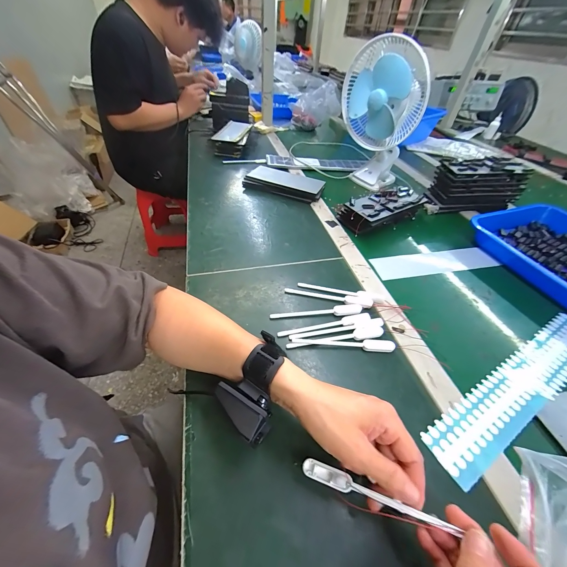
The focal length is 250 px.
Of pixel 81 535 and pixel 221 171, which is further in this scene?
pixel 221 171

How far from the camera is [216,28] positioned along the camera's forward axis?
3.404 ft

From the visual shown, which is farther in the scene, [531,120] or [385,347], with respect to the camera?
[531,120]

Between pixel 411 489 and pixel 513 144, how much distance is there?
142.8cm

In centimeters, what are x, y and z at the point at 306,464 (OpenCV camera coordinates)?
(2.2, 17.6, 24.6)

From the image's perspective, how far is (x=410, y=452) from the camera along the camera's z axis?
0.218m

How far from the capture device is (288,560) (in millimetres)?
220

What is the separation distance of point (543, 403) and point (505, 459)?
105mm

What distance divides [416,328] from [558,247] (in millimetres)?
430

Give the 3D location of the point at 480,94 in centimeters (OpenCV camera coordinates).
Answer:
(94.1, -90.2, 121.1)

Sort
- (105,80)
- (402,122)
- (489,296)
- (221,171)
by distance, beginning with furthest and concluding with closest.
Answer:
(105,80) > (221,171) > (402,122) > (489,296)

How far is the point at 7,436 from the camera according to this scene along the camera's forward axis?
16.8cm

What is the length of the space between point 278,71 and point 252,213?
1.905 metres

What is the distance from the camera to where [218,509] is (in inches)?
9.38

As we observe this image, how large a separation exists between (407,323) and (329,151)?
0.813 metres

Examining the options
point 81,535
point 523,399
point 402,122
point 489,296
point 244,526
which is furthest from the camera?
point 402,122

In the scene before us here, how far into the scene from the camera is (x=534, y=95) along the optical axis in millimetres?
1337

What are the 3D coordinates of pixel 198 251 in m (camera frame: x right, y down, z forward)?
(-0.164, -0.062, 0.488)

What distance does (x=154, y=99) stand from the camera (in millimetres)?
969

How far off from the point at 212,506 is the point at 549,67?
106.26 inches

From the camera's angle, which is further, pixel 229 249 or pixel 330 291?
pixel 229 249

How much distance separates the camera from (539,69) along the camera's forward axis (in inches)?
63.63

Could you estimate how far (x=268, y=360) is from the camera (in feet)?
0.832
